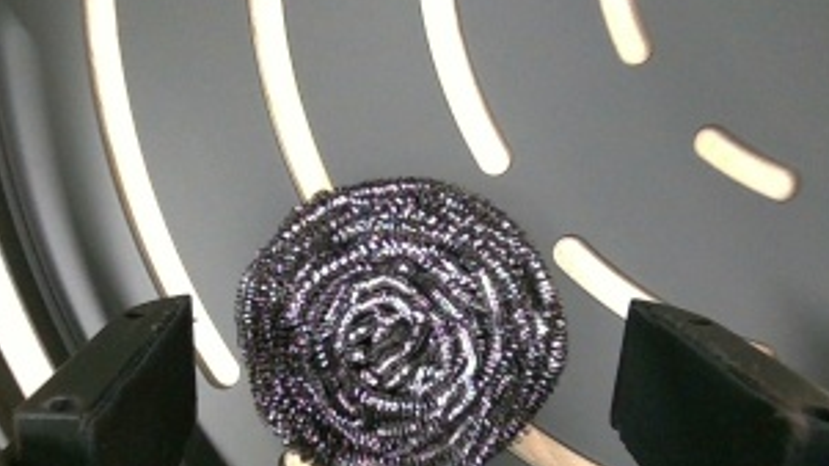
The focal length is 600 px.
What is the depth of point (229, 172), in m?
0.143
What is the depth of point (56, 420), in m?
0.063
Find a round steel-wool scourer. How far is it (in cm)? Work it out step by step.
Position in the image: (397, 332)
Opposite edges: (285, 218), (509, 442)
Size in pixels = sqrt((509 - 285)^2 + (442 - 218)^2) = 317 px
Real size: about 6.0 cm
Depth = focal length * real size / size in pixels = 600 * 6.0 / 317 = 11.4 cm
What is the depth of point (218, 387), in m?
0.145
